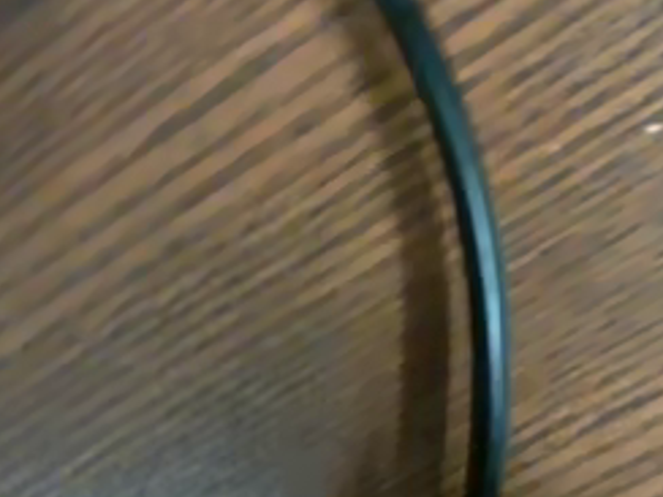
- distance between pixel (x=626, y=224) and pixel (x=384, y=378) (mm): 28
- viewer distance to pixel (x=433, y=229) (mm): 84
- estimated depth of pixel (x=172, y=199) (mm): 89
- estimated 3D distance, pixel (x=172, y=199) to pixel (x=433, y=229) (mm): 25
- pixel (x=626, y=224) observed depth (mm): 79
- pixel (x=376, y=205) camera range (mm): 85
